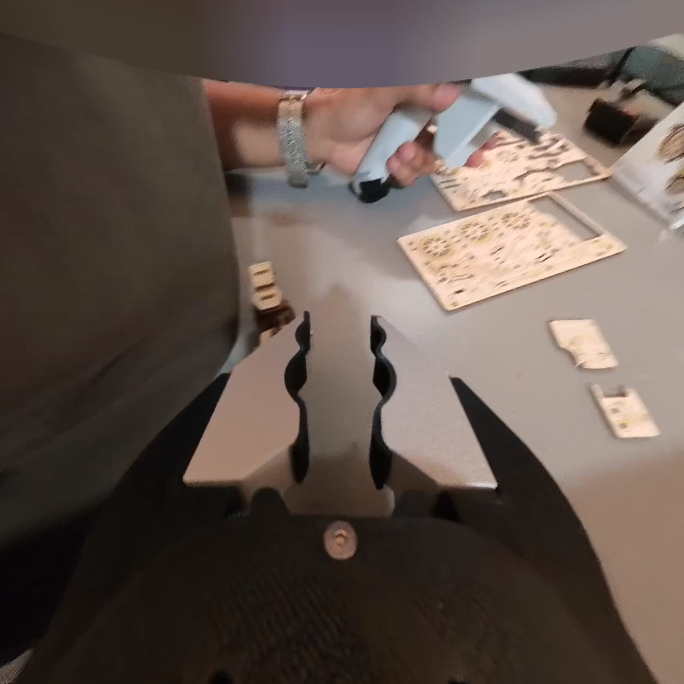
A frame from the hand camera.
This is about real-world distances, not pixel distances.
Q1. What's the spatial distance between point (7, 246) and point (336, 378)?
A1. 16.4 centimetres.

Q2. Check if point (7, 246) is closer to camera than point (407, 574).
A2. No.

Q3. how far is point (560, 304) from point (582, 363) in real life
A3. 5.2 centimetres.

Q4. quick check: point (219, 154) or point (5, 483) closer to cam?
A4. Point (5, 483).

Q5. What's the spatial distance between point (407, 574) and point (219, 154)?
A5. 37.6 centimetres.

